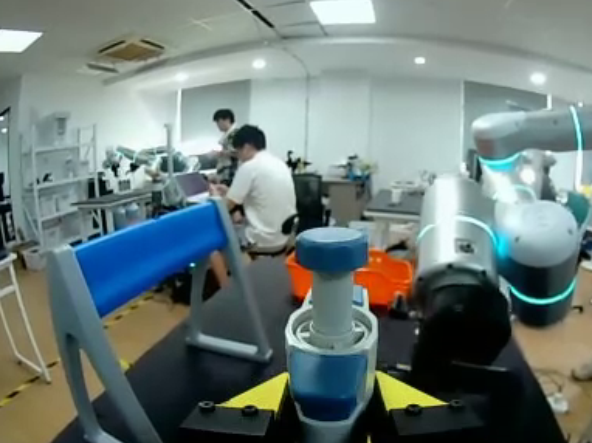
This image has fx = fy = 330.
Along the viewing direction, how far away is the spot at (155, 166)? about 109.0 inches
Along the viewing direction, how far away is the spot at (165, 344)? about 22.0 inches
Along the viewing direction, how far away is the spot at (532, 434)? about 11.3 inches
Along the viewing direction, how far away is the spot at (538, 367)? about 54.7 inches
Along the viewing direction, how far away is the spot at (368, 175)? about 172.3 inches
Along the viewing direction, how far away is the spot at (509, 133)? about 21.2 inches
